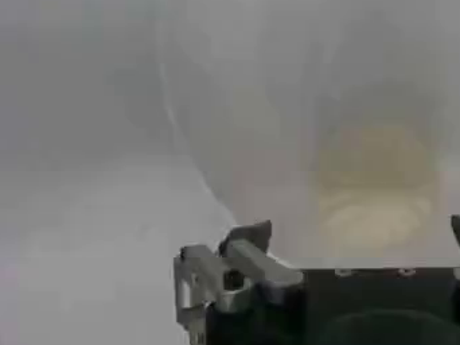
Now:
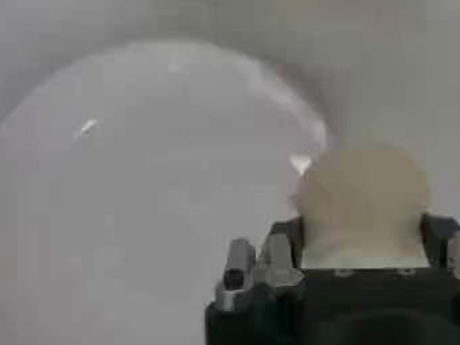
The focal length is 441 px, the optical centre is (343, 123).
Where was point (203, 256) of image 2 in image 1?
[439, 101]
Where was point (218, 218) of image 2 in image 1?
[459, 51]
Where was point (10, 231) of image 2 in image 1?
[215, 37]
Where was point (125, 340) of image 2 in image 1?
[348, 197]
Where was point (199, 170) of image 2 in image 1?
out of view
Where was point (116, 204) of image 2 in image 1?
[336, 17]
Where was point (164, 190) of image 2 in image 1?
[394, 5]
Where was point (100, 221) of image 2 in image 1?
[317, 39]
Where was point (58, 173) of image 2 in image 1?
out of view
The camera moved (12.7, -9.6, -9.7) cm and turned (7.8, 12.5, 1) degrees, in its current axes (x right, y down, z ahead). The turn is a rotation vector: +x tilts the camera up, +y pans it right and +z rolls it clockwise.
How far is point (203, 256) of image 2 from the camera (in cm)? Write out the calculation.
Same point in image 1: (439, 101)
Lens distortion: small
Without the rotation = (439, 101) rotated by (-7.8, -12.5, -1) degrees = (341, 160)
Shift in x = 341 - 203 = 138 px
Pixels from centre = 341 - 343 = -2 px
Depth = (focal length * move right - pixels from centre * move ahead) / shift = (441 * 12.7 - (-2) * (-9.7)) / 138 = (5600.7 - 19.4) / 138 = 5581.3 / 138 = 40.4 cm
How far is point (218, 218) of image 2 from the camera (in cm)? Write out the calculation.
Same point in image 1: (459, 51)
Lens distortion: small
Without the rotation = (459, 51) rotated by (-7.8, -12.5, -1) degrees = (359, 112)
Shift in x = 359 - 218 = 141 px
Pixels from centre = 359 - 343 = 16 px
Depth = (focal length * move right - pixels from centre * move ahead) / shift = (441 * 12.7 - 16 * (-9.7)) / 141 = (5600.7 - (-155.2)) / 141 = 5755.9 / 141 = 40.8 cm
